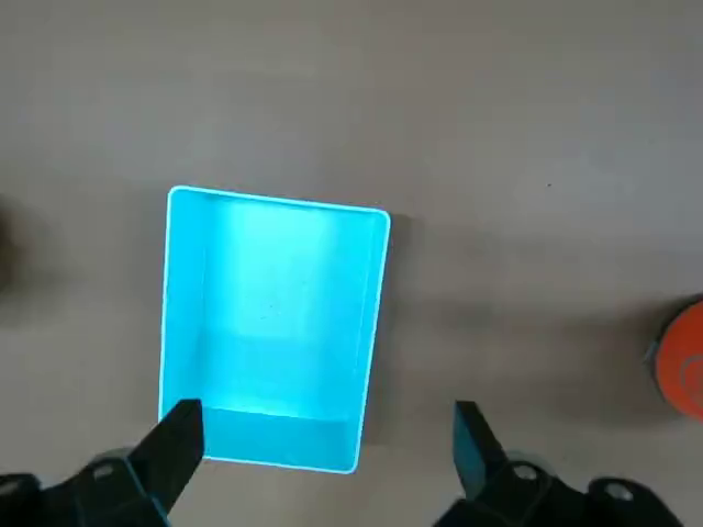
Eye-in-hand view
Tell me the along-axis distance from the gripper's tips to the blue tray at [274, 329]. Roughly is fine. 42 cm
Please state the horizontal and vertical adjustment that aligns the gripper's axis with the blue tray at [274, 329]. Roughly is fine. Left: 11 cm, down: 9 cm
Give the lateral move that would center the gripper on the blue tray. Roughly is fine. Left: 11 cm
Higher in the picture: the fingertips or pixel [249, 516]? The fingertips
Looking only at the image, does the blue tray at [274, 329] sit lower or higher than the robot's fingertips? Higher
